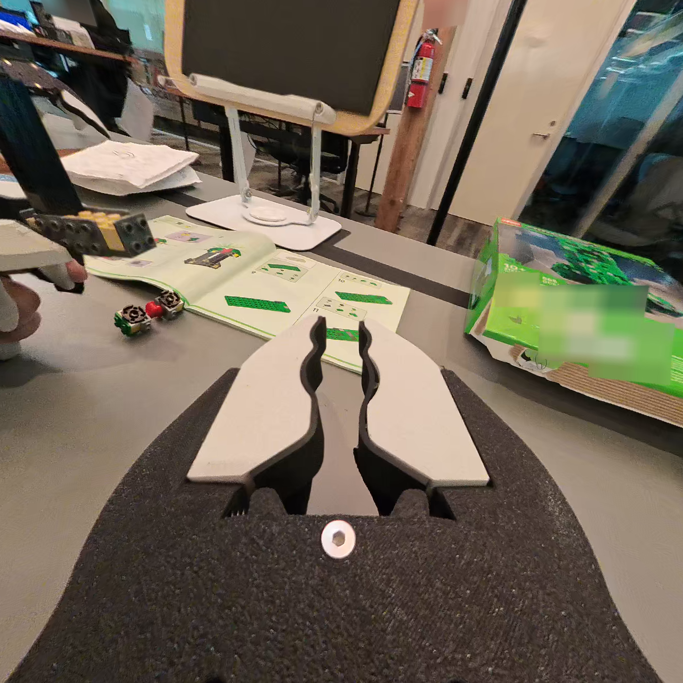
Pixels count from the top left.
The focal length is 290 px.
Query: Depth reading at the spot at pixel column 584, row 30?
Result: 234 centimetres
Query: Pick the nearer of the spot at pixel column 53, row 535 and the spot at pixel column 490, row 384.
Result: The spot at pixel column 53, row 535
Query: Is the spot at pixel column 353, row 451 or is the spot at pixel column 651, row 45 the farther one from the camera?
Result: The spot at pixel column 651, row 45
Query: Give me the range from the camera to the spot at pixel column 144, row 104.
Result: 256 centimetres
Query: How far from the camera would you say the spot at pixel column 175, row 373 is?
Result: 22 centimetres
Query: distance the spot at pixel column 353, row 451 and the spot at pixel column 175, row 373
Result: 15 centimetres
